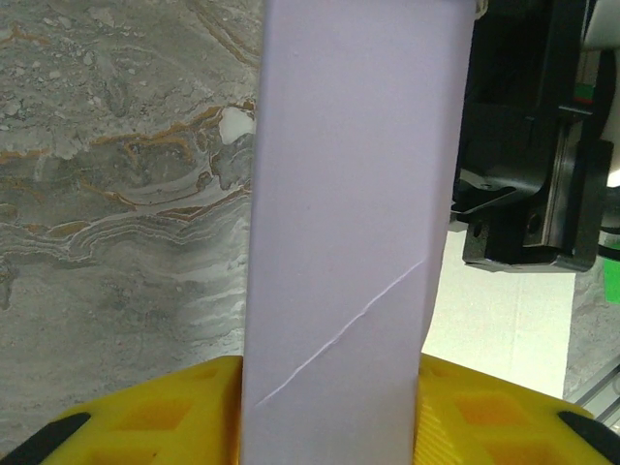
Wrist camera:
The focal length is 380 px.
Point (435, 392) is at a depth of 70 mm.
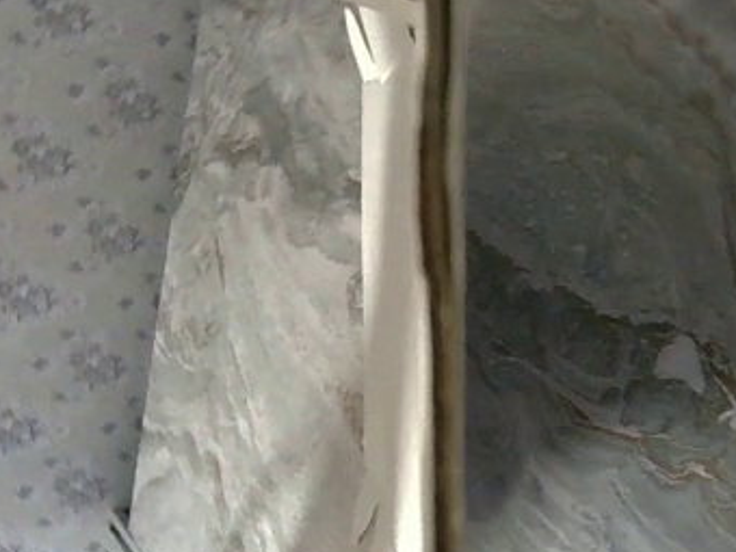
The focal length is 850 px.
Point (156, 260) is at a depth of 782 mm.
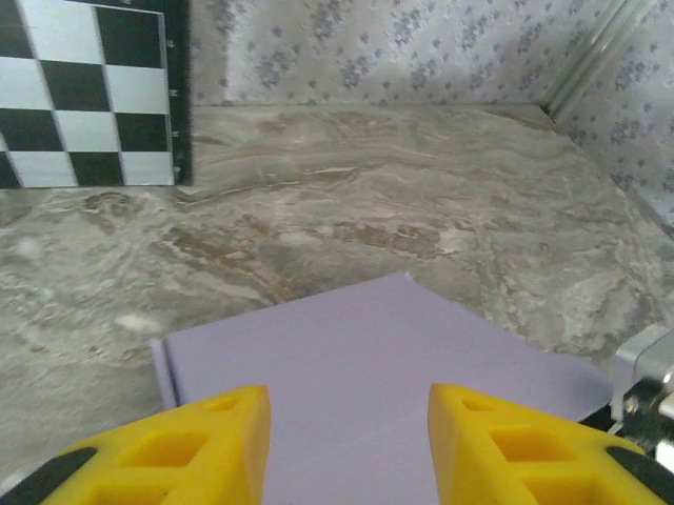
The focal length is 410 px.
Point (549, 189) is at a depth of 567 mm.
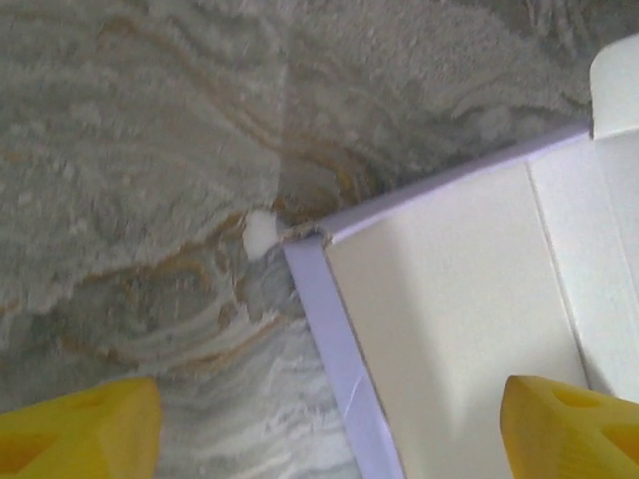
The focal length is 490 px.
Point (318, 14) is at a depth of 203 mm.
